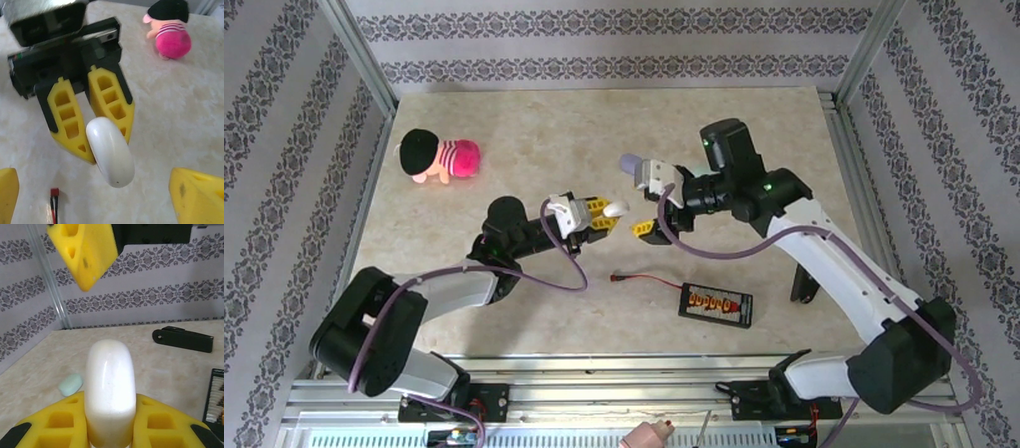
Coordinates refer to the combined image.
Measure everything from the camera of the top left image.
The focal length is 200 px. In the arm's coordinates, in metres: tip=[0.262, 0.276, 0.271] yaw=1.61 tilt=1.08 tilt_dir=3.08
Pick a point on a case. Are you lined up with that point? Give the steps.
Case: pixel (111, 152)
Spot straight below the gripper: (65, 221)
Gap right in the image ≈ 0.014 m
Gap up in the image ≈ 0.020 m
Image right, in the arm's axes = (cos(yaw), sin(yaw)) = (cos(1.61), sin(1.61)) = (-0.039, 0.999)
Image up, in the arm's axes = (-sin(yaw), cos(yaw)) = (-0.999, -0.039)
Move = gap right * image right + gap up * image up = 0.014 * (-0.039, 0.999) + 0.020 * (-0.999, -0.039) = (-0.021, 0.013) m
New position = tip + move = (0.262, 0.276) + (-0.021, 0.013) = (0.241, 0.289) m
Length of the move = sqrt((-0.021)^2 + 0.013^2) = 0.025 m
Lined up (within 0.02 m)? 0.025 >= 0.02, so no
